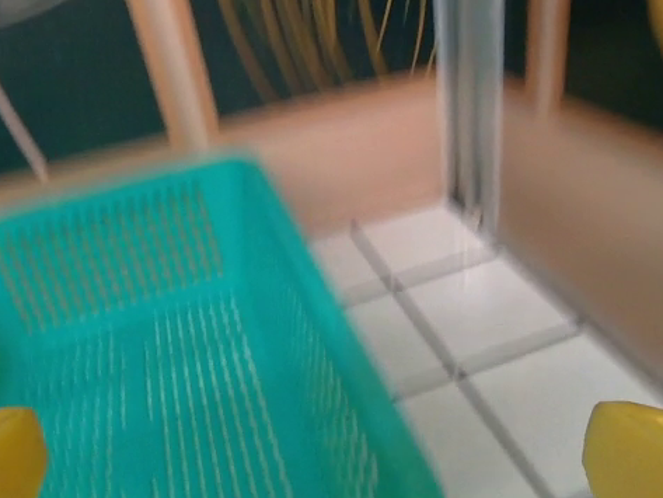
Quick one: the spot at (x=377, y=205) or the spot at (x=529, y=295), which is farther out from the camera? spot at (x=377, y=205)
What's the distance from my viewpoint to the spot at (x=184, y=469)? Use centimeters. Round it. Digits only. 32
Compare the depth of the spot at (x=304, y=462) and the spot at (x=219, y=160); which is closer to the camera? spot at (x=304, y=462)
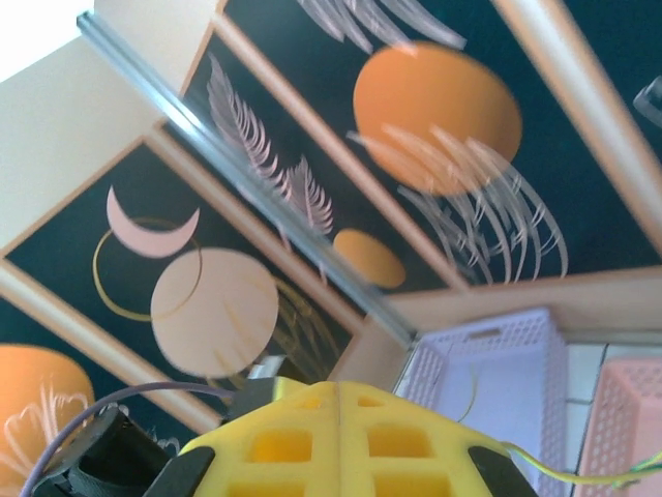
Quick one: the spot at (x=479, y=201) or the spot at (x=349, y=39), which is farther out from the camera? spot at (x=479, y=201)
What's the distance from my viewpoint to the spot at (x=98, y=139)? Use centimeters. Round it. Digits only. 73
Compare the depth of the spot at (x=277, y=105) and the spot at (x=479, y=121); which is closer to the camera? spot at (x=479, y=121)
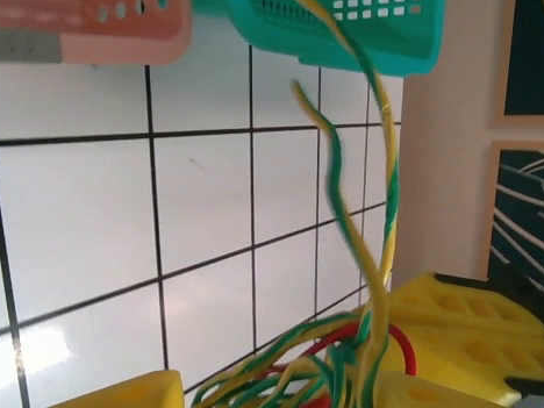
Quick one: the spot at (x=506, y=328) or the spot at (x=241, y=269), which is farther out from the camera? spot at (x=241, y=269)
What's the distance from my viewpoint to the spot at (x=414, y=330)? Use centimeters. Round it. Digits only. 13
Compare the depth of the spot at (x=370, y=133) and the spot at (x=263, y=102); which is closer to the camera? spot at (x=263, y=102)
